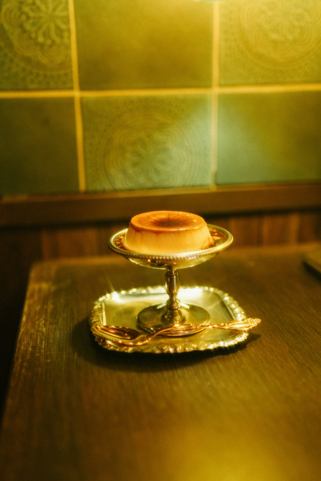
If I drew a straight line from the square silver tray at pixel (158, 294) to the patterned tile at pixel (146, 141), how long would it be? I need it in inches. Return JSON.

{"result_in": 9.4}

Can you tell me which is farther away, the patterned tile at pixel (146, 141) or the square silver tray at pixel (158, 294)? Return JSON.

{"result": "patterned tile"}

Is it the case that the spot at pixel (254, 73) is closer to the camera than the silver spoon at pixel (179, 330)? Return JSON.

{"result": false}

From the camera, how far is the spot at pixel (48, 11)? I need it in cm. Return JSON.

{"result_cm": 68.3}

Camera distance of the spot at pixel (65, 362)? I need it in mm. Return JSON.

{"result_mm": 474}

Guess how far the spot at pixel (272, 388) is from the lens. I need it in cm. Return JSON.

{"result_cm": 44.3}

